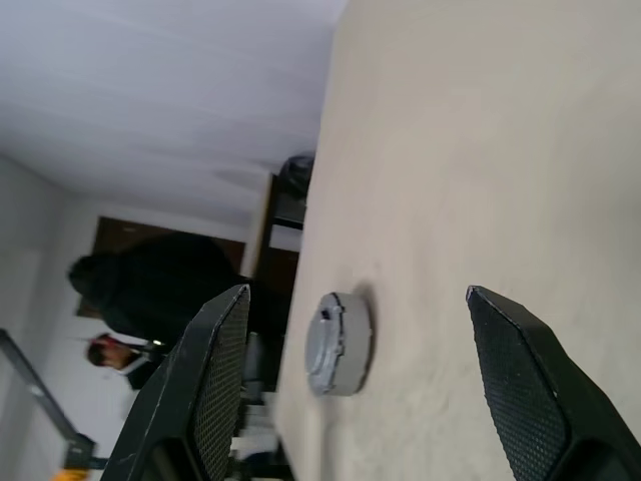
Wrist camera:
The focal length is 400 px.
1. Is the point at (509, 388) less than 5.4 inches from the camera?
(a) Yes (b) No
(a)
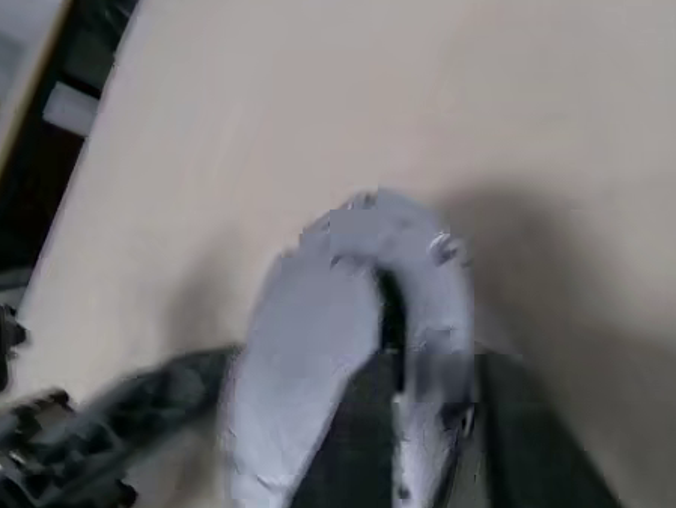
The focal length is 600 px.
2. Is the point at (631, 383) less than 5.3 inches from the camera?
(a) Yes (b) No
(a)
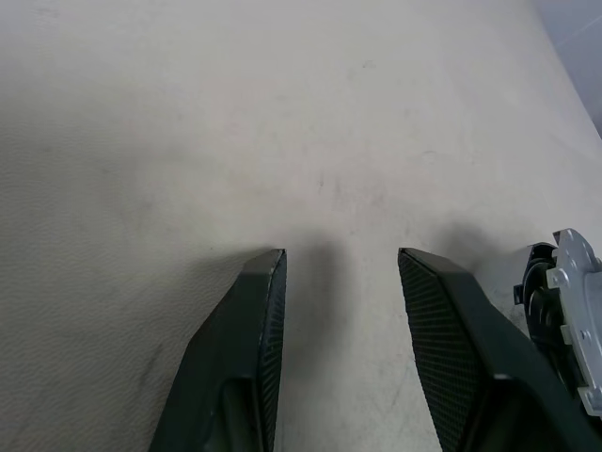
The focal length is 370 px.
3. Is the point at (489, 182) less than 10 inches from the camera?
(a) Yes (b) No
(a)
